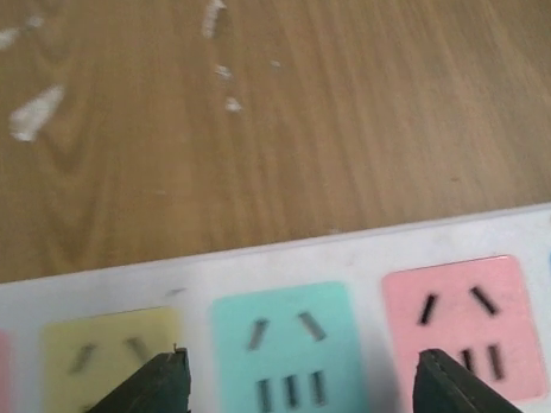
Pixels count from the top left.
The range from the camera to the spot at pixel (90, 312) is 11.5 cm.
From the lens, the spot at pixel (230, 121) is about 15.7 cm away.
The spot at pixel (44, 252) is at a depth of 15.2 cm.
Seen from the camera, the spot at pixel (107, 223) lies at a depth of 15.2 cm.
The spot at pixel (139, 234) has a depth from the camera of 15.1 cm.
